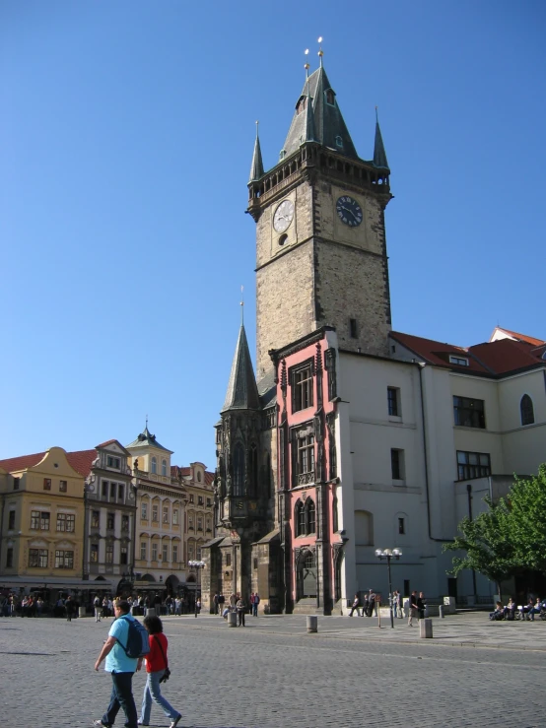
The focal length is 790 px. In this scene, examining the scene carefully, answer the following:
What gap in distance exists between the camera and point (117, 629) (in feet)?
31.2

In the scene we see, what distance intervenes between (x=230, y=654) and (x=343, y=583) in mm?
20958

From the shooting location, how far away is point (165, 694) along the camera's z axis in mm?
13133

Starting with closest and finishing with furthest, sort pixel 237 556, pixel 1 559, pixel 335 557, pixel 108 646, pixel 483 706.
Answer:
pixel 108 646
pixel 483 706
pixel 335 557
pixel 237 556
pixel 1 559

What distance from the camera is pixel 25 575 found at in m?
65.9

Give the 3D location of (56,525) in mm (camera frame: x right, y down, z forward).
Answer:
(-19152, 14309, 69938)

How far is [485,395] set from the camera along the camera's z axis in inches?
2010

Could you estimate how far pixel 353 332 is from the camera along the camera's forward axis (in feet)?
177

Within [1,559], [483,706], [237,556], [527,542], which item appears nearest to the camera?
[483,706]

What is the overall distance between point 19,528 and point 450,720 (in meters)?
62.3

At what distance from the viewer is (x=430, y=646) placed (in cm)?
2278

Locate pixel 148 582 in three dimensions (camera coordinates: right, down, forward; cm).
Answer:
(-1251, 2195, 7925)

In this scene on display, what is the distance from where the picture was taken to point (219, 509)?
5300 centimetres

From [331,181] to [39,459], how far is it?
121ft

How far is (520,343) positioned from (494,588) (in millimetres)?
18603

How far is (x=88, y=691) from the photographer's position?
44.0ft

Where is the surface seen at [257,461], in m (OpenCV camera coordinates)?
(-1.00, 6.41, 51.91)

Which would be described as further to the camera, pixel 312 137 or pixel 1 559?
pixel 1 559

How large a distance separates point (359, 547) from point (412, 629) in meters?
13.8

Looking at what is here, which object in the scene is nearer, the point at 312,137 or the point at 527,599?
the point at 527,599

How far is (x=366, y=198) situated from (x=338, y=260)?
668cm

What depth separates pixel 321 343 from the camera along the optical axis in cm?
4578

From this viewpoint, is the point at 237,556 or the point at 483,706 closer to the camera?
the point at 483,706
